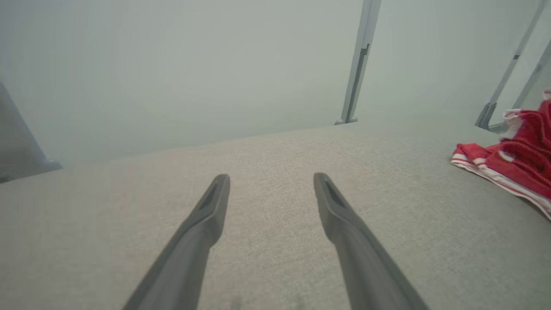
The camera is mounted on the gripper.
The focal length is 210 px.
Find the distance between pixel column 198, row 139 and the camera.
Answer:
about 68.9 centimeters
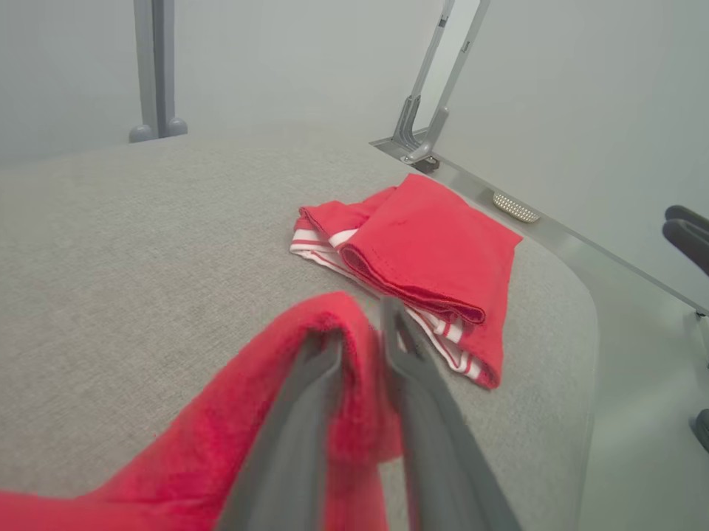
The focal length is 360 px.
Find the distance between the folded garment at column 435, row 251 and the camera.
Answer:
about 29.2 centimeters
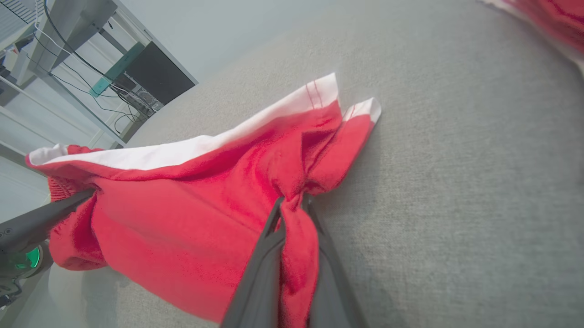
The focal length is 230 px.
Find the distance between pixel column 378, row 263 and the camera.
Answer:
about 10.4 centimeters
